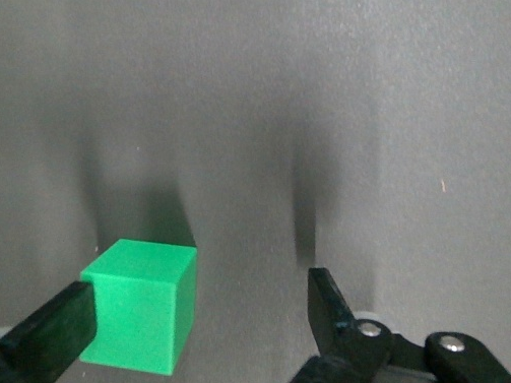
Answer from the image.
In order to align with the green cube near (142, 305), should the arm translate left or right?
Looks like left.
